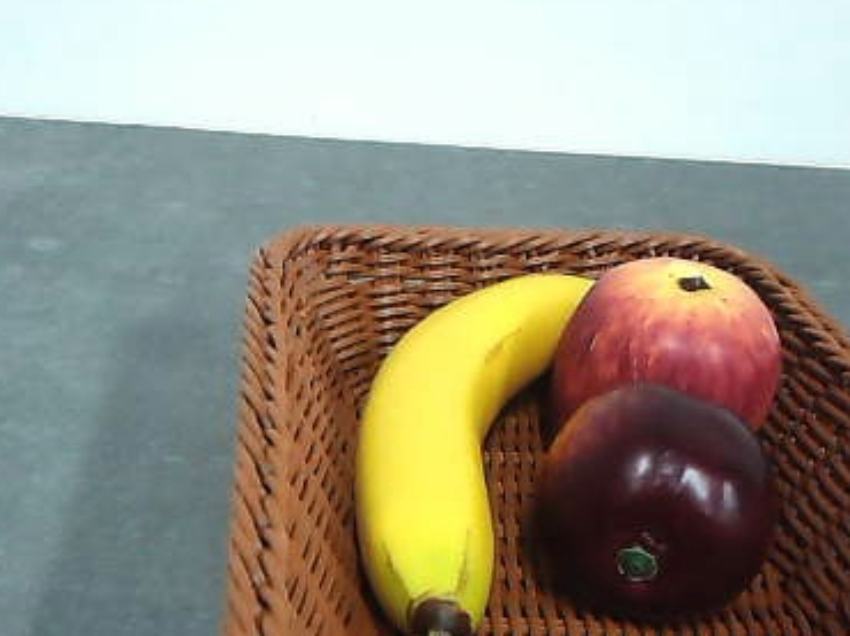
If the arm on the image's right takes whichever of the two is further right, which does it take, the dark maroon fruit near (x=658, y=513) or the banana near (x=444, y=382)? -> the dark maroon fruit
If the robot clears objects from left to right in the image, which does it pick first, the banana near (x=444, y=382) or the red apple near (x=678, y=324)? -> the banana
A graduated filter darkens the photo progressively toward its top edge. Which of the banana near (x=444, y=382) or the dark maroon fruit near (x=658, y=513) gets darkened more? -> the banana
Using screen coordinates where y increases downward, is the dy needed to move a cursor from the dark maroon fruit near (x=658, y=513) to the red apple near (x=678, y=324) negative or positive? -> negative
